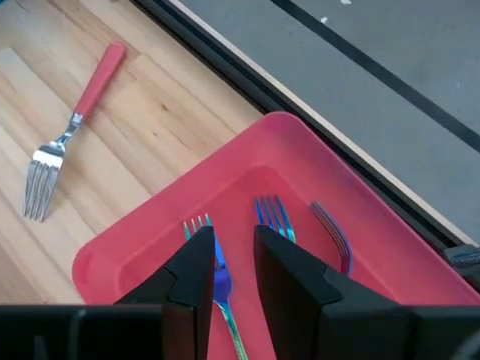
If the aim is to nudge the red-handled fork seen at (47, 158) so it ends up further from the shiny blue fork seen at (239, 345), should the gripper contact the red-handled fork seen at (47, 158) on its right or left side from the camera's perspective?

Right.

With y measured upward from the image's bottom edge, is the y of the shiny blue fork seen at (239, 345) less than the y of the red-handled fork seen at (47, 158)?

Yes.

Sweeping the shiny blue fork seen at (239, 345) away from the red-handled fork seen at (47, 158) means moving it which way in the image, right or left?

Right.

